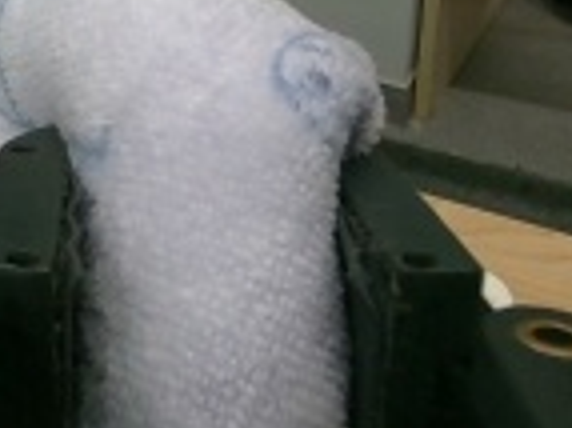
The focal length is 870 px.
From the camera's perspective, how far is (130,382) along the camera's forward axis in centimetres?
8.6

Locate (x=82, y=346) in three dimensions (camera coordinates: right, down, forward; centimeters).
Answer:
(-2.1, 1.4, 8.8)

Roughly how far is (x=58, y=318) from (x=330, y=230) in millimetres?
31

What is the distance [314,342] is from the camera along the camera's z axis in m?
0.090

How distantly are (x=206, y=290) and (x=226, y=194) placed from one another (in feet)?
0.034

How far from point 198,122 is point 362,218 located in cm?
1.9

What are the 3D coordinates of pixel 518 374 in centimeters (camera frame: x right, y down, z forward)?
(1.7, 1.2, 7.2)

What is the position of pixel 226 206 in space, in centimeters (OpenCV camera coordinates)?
(-0.6, -0.1, 9.1)

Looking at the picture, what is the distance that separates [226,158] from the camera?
92 mm

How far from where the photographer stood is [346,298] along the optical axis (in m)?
0.094

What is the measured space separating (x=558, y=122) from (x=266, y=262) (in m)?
1.550

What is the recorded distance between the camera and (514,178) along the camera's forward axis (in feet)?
4.828

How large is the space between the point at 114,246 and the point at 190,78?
2.0 centimetres

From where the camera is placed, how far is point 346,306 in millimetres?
94

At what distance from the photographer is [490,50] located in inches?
68.87

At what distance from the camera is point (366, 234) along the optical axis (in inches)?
3.52

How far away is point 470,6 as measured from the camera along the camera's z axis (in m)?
1.612
